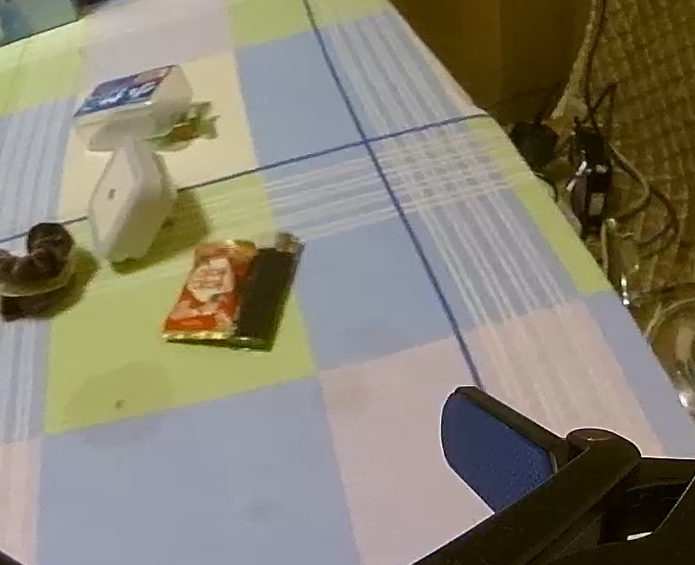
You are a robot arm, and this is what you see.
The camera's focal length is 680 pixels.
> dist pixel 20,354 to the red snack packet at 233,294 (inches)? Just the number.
5.3
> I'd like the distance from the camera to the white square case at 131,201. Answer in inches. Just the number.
15.4
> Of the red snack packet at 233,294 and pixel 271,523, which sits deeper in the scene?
red snack packet at 233,294
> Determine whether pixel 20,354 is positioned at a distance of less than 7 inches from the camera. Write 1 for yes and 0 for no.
0
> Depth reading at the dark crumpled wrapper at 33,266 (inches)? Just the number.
15.0
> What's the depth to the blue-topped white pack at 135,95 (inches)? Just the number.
18.6
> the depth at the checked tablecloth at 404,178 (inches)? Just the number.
17.6
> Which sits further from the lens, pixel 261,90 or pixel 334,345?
pixel 261,90
